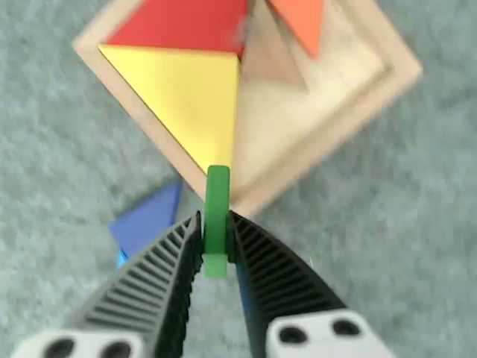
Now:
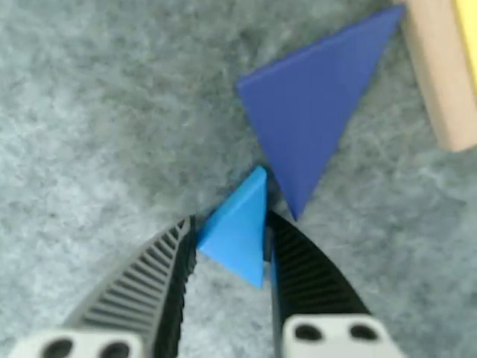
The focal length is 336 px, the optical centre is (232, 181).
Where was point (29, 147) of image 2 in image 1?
[24, 262]
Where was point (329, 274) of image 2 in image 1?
on the gripper
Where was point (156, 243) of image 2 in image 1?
on the gripper
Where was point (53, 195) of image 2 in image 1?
[39, 288]
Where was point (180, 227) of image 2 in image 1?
on the gripper
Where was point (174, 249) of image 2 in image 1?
on the gripper
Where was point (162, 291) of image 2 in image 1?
on the gripper
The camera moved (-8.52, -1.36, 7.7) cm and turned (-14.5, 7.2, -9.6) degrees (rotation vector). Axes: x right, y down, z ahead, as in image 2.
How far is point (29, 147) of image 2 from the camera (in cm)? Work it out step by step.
Match in image 1: (24, 262)
Lens distortion: small
Without the rotation = (24, 262) rotated by (14.5, -7.2, 9.6) degrees = (-40, 137)
Disparity in x = -40 − 29 = -69 px
Pixels from centre = -40 − 232 = -272 px
Depth = (focal length × move right − pixels from centre × move ahead) / disparity = (336 × (-8.52) − (-272) × 7.7) / (-69) = (-2862.72 − (-2094.4)) / (-69) = -768.32 / (-69) = 11.1 cm
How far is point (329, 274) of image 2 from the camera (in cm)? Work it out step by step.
Match in image 1: it moves with the camera, so can't triangulate
Estimated depth ≈ 9.4 cm
